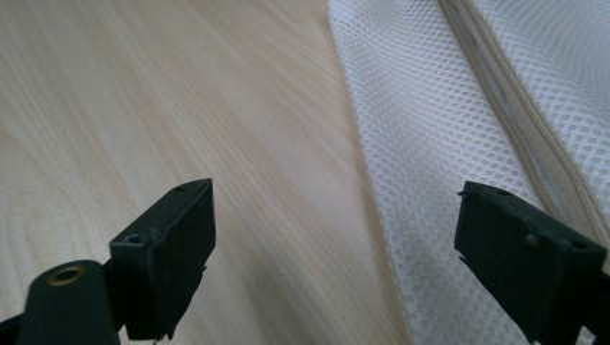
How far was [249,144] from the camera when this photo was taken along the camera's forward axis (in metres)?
0.145

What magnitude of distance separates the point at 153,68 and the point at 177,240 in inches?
5.23

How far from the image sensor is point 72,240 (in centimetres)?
12.1

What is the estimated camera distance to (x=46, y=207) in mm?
128

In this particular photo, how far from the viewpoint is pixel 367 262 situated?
4.69 inches

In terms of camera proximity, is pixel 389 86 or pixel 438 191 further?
pixel 389 86

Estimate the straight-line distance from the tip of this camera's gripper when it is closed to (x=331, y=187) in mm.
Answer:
22

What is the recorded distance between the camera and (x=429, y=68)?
0.159m

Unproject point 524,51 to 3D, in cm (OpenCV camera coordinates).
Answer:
(9.9, -5.5, 14.0)

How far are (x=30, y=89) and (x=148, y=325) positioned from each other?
16.3 cm

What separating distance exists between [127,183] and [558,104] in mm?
182

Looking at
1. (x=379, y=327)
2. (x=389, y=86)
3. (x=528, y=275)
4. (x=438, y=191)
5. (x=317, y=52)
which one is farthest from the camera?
(x=317, y=52)

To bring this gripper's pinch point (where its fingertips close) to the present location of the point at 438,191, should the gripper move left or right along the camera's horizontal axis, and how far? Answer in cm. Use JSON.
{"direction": "right", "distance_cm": 4.7}

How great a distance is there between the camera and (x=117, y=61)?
17.0 cm

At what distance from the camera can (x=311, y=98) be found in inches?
6.26

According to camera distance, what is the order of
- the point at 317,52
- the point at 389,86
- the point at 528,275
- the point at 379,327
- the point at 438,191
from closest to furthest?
the point at 528,275 → the point at 379,327 → the point at 438,191 → the point at 389,86 → the point at 317,52

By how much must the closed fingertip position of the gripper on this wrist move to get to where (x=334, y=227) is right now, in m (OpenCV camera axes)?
(0.003, 0.016, 0.013)

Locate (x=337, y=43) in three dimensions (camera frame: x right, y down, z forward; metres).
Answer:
(0.018, -0.071, 0.172)

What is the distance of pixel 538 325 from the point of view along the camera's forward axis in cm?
6.4

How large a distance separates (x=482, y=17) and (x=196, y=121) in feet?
0.492

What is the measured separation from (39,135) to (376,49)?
0.172 m

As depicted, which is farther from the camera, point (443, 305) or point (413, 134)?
point (413, 134)

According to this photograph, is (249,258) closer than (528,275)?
No

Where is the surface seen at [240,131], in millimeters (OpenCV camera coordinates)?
(-30, -19, 148)

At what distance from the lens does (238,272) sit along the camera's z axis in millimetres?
117

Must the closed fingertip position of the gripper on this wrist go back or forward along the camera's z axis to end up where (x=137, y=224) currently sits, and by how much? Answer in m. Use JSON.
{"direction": "back", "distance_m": 0.046}

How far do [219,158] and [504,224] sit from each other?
0.110 meters
